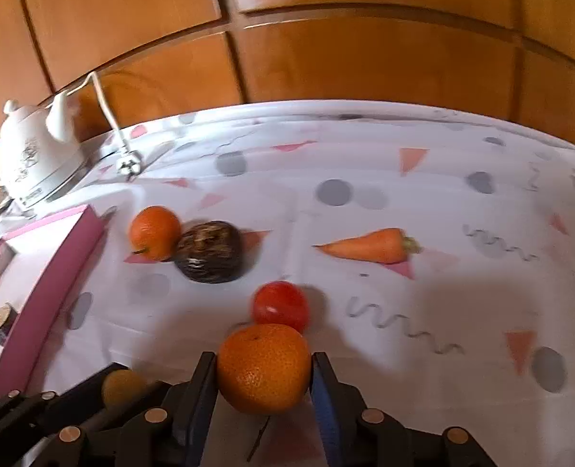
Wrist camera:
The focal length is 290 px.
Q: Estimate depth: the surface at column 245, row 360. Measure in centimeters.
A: 9.6 centimeters
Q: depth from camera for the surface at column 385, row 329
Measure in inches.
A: 5.5 inches
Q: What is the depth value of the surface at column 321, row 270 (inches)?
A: 6.9 inches
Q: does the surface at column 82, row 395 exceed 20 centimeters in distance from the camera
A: no
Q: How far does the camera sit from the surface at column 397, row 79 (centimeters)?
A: 32.7 centimeters
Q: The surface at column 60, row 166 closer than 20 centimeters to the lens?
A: no
